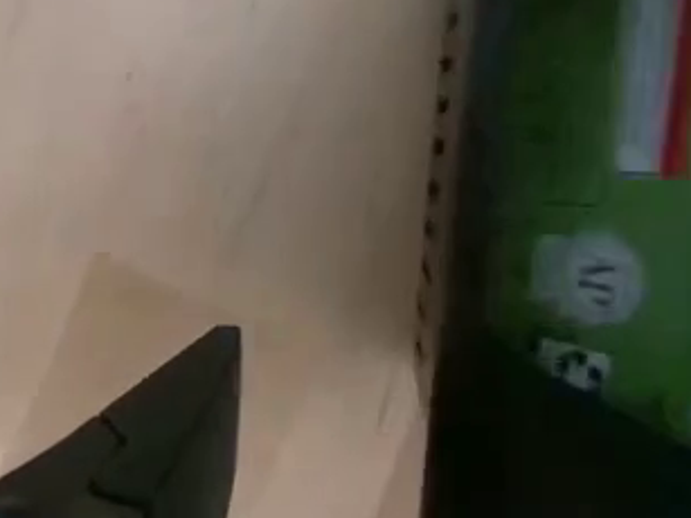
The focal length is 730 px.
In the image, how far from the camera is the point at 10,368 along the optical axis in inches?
5.18

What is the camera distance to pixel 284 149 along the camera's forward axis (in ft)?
0.449

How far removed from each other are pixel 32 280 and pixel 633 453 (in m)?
0.104

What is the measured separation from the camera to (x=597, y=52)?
0.283 feet

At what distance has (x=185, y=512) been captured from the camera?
72mm

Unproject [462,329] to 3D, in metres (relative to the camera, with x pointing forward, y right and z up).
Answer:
(0.092, 0.014, -0.009)

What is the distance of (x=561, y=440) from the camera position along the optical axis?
73mm

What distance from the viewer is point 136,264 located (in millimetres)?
134

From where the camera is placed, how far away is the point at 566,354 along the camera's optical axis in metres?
0.089

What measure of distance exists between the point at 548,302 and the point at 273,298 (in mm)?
64

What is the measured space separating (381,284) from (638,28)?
73 millimetres

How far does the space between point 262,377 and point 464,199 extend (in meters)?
0.065

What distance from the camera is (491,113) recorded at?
0.297 ft

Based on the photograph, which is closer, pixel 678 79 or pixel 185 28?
pixel 678 79

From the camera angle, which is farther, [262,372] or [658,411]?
[262,372]

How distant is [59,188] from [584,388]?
94 millimetres

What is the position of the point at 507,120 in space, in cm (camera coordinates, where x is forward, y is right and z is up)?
(9.0, 2.0, 1.7)

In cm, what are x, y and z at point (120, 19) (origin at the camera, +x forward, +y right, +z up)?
(12.7, -4.1, 4.3)

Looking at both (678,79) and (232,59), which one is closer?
(678,79)

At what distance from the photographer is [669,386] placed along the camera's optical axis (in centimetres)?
8.6

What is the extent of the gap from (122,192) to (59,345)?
0.102 feet
